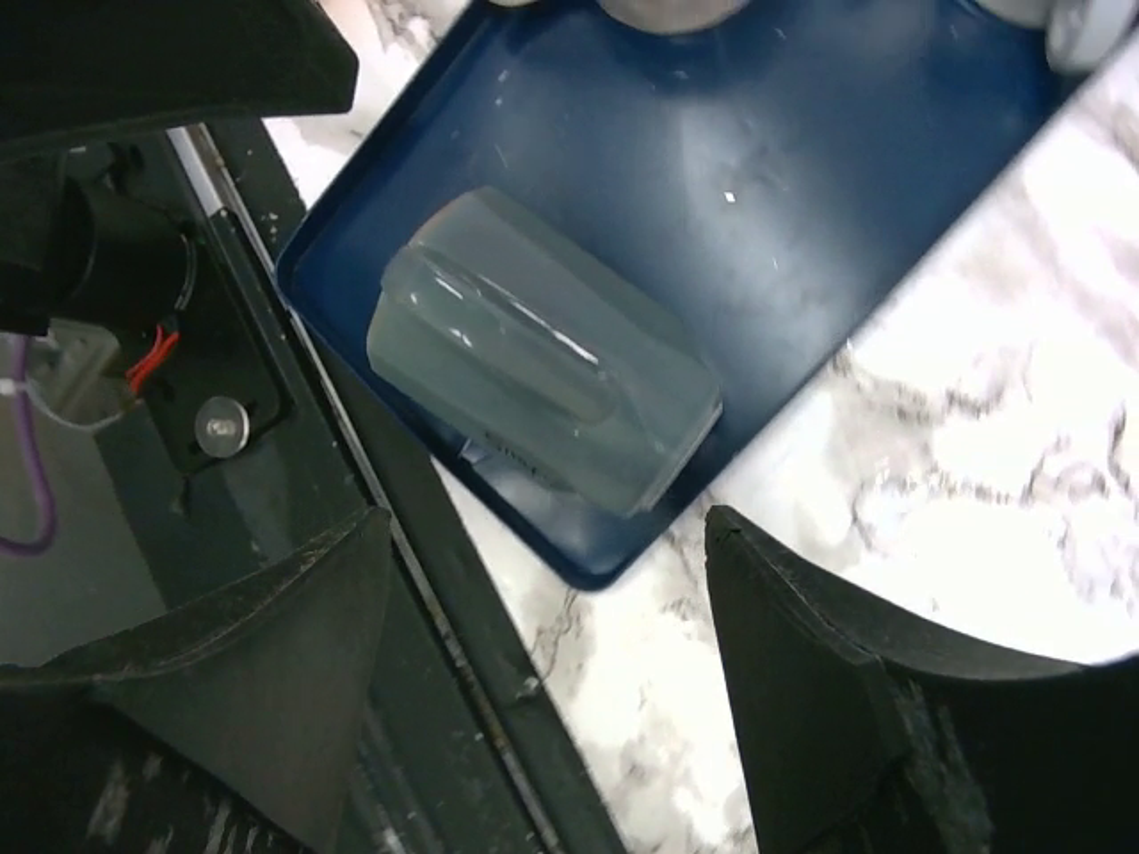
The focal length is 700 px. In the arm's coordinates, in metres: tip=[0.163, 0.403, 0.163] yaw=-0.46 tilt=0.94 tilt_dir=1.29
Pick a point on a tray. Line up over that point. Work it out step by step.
Tray: pixel (801, 198)
Going straight down, the gripper lands at: (618, 502)
Error right in the image ≈ 0.066 m
Error up in the image ≈ 0.117 m
Image right, in the arm's axes = (cos(yaw), sin(yaw)) = (cos(-0.46), sin(-0.46)) = (0.896, -0.444)
Image up, in the arm's axes = (-sin(yaw), cos(yaw)) = (0.444, 0.896)
Move = error right × image right + error up × image up = 0.066 × (0.896, -0.444) + 0.117 × (0.444, 0.896) = (0.111, 0.076) m
Target = tip + move = (0.163, 0.403) + (0.111, 0.076) = (0.274, 0.479) m
Distance to move = √(0.111² + 0.076²) = 0.135 m
Lined up already (within 0.02 m)? 0.135 ≥ 0.02, so no
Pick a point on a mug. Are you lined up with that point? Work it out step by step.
Mug: pixel (534, 374)
Going straight down, the gripper lands at: (618, 502)
Error right in the image ≈ -0.021 m
Error up in the image ≈ 0.040 m
Image right, in the arm's axes = (cos(yaw), sin(yaw)) = (cos(-0.46), sin(-0.46)) = (0.896, -0.444)
Image up, in the arm's axes = (-sin(yaw), cos(yaw)) = (0.444, 0.896)
Move = error right × image right + error up × image up = -0.021 × (0.896, -0.444) + 0.040 × (0.444, 0.896) = (-0.001, 0.045) m
Target = tip + move = (0.163, 0.403) + (-0.001, 0.045) = (0.162, 0.448) m
Distance to move = √((-0.001)² + 0.045²) = 0.045 m
Lined up (within 0.02 m)? 0.045 ≥ 0.02, so no
